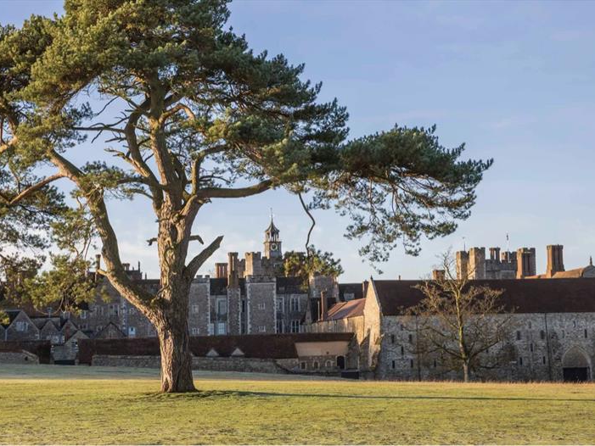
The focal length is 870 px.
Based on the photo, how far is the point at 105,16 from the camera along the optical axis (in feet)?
72.2

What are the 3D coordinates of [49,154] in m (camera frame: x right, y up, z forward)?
(-6.79, 1.87, 23.69)

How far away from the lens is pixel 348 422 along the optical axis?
1798 centimetres

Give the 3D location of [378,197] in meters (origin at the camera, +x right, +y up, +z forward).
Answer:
(2.26, 0.73, 24.54)

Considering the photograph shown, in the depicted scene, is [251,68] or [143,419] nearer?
[143,419]

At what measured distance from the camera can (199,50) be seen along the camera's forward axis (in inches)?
907

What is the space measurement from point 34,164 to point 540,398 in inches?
645

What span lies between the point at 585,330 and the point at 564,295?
3.26 meters

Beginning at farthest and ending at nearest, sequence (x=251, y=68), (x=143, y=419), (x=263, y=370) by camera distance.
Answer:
1. (x=263, y=370)
2. (x=251, y=68)
3. (x=143, y=419)

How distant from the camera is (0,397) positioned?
25346 mm

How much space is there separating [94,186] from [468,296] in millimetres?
41243

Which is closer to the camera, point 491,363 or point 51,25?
point 51,25

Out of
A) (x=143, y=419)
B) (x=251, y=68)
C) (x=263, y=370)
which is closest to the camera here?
(x=143, y=419)

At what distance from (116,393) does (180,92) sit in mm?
9812

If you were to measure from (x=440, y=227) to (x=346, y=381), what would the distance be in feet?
55.8

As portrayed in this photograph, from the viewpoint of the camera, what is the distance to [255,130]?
20.7 m

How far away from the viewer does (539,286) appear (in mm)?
69430

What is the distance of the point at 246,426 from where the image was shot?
17.1 metres

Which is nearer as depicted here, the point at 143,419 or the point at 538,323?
the point at 143,419

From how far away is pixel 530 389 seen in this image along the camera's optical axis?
3168 cm

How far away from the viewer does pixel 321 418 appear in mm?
18825

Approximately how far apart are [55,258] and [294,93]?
308 inches

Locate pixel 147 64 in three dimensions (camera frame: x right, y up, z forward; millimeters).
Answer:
(-3666, 3885, 21170)
